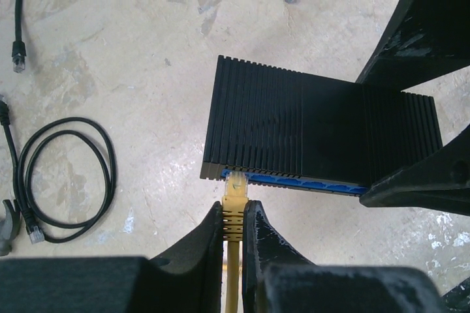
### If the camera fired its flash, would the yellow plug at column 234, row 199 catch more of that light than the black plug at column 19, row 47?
yes

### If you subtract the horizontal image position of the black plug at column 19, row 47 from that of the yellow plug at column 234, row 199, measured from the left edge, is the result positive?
yes

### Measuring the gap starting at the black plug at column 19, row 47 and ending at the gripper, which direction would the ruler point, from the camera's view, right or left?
right

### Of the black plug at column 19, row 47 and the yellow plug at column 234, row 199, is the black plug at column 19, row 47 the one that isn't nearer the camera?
yes

